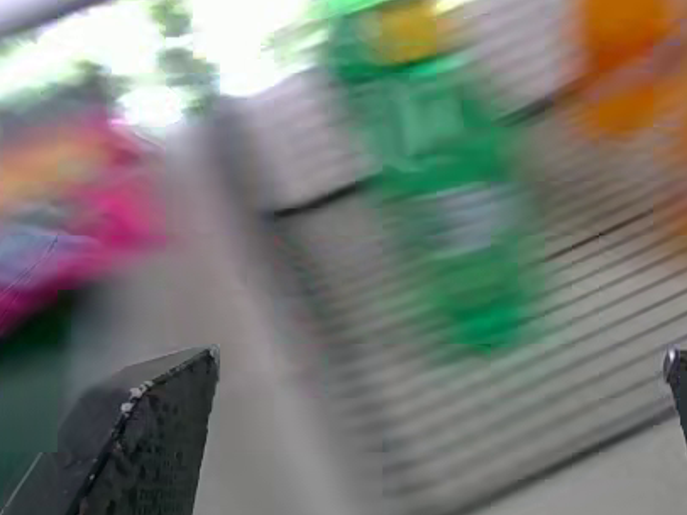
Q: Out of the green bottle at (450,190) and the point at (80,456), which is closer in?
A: point at (80,456)
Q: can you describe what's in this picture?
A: a blurry, tilted view past dark gripper fingers of a green bottle on a light ribbed surface, with something orange to the right and a bright pink, multicoloured item to the left.
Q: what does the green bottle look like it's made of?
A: plastic, by the look of it
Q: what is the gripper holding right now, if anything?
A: nothing
